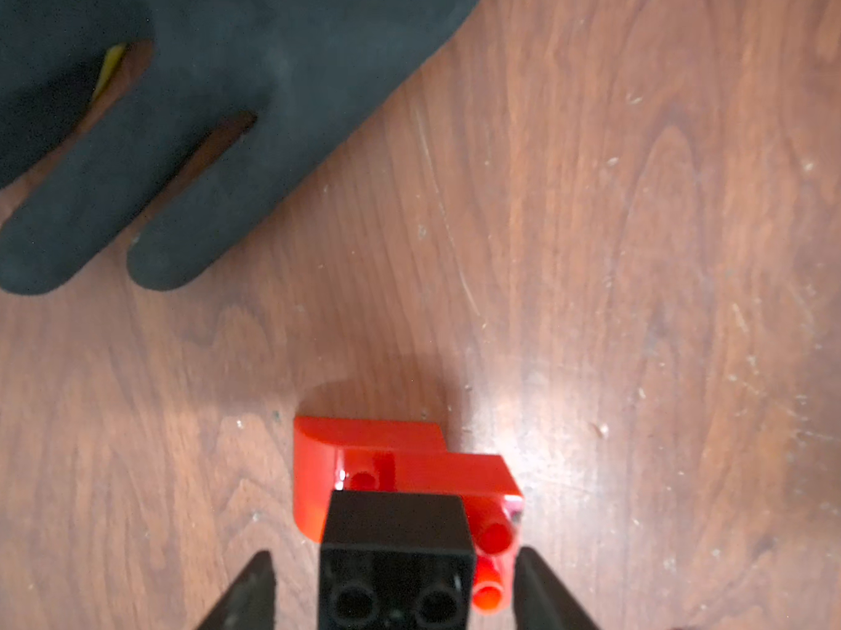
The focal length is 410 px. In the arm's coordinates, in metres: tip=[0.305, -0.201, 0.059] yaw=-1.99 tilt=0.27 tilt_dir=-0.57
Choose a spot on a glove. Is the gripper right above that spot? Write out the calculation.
Glove: pixel (289, 34)
Where the gripper would land: (397, 563)
Offset right in the image ≈ -0.023 m
Offset up in the image ≈ 0.111 m
Image right, in the arm's axes = (cos(yaw), sin(yaw)) = (cos(-1.99), sin(-1.99)) = (-0.407, -0.913)
Image up, in the arm's axes = (-sin(yaw), cos(yaw)) = (0.913, -0.407)
Move = offset right × image right + offset up × image up = -0.023 × (-0.407, -0.913) + 0.111 × (0.913, -0.407) = (0.111, -0.024) m
Target = tip + move = (0.305, -0.201) + (0.111, -0.024) = (0.416, -0.225) m
Length of the move = √(0.111² + (-0.024)²) = 0.114 m
Lined up (within 0.02 m)? 0.114 ≥ 0.02, so no
